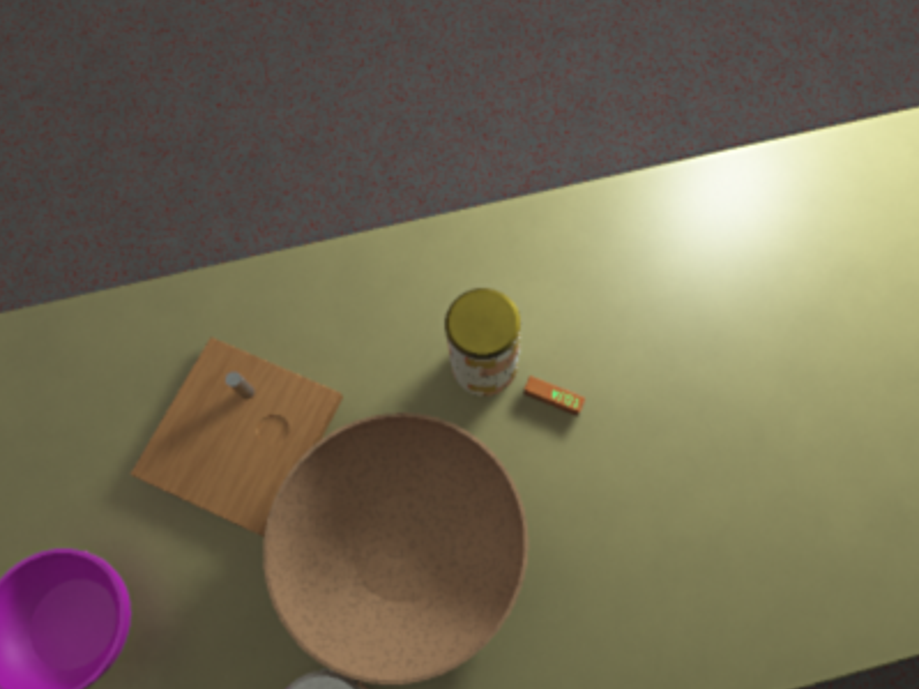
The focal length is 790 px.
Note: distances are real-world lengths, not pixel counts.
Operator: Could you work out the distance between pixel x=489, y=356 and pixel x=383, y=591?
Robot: 24 cm
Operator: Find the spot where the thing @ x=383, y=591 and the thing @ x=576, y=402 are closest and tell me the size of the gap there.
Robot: 8 cm
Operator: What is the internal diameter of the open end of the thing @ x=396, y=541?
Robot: 22 cm
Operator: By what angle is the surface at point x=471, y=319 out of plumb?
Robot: 90°
